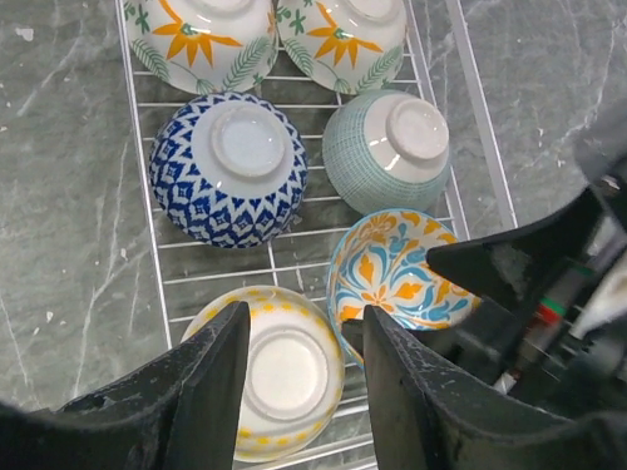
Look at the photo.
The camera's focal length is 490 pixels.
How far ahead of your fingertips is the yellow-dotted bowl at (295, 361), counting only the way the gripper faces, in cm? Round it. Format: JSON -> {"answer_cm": 6}
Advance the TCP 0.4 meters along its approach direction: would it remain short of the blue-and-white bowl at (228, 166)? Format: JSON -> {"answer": false}
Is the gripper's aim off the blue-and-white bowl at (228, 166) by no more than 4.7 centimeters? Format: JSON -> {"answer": false}
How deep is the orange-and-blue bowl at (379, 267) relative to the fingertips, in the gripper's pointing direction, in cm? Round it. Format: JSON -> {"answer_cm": 15}
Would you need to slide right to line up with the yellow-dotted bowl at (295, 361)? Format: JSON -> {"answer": false}
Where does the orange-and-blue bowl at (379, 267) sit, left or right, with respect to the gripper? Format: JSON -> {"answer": "right"}
